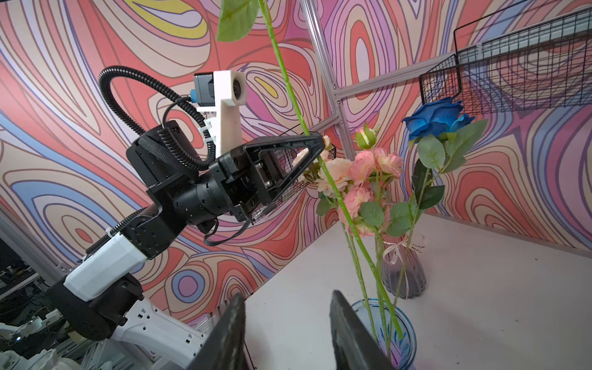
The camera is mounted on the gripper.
Where should a highlight box go to cover the leaf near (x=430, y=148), right or left?
A) right
B) left
Answer:
A)
After spinning the image a half circle, would the leaf lie right or left of centre?
A) right
B) left
Answer:
B)
